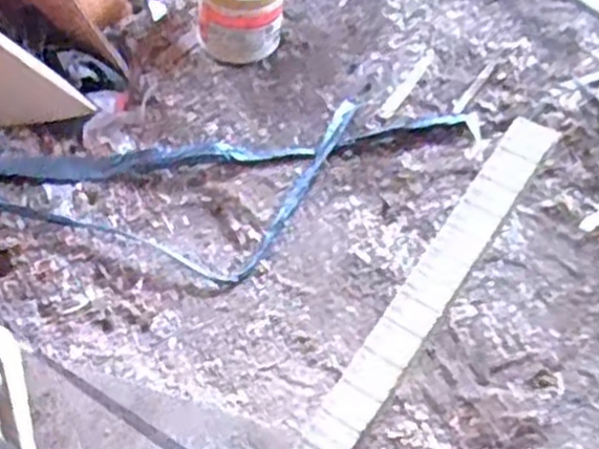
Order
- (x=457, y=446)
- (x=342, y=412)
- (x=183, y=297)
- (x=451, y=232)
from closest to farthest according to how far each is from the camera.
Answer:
(x=342, y=412)
(x=451, y=232)
(x=457, y=446)
(x=183, y=297)

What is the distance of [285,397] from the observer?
0.709 m

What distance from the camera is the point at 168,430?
55.4cm

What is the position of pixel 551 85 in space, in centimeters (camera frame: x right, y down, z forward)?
(28.5, -15.9, 97.5)

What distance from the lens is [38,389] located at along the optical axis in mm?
579

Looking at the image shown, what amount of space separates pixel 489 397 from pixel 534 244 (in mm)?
189

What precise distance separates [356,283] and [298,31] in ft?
1.217

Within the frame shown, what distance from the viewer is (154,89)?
920 mm

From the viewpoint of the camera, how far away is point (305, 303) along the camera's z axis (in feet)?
2.563

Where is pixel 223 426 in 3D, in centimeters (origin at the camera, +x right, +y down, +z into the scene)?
(-5.3, 14.1, 55.9)

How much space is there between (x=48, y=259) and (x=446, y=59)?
1.735ft

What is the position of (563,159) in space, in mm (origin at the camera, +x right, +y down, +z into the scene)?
(279, -68, 910)

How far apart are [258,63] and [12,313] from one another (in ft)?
1.414

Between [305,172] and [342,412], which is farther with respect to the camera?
[305,172]

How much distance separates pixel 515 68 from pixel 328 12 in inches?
9.31

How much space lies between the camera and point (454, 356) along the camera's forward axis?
29.50 inches

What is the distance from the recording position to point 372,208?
864 millimetres

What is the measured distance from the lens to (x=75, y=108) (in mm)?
836

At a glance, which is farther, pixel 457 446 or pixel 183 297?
pixel 183 297

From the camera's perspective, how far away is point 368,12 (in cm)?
104.4

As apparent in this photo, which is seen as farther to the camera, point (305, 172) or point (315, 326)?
point (305, 172)

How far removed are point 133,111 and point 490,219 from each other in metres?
0.463

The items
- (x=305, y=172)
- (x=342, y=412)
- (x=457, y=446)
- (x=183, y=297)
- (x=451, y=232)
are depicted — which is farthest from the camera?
(x=305, y=172)
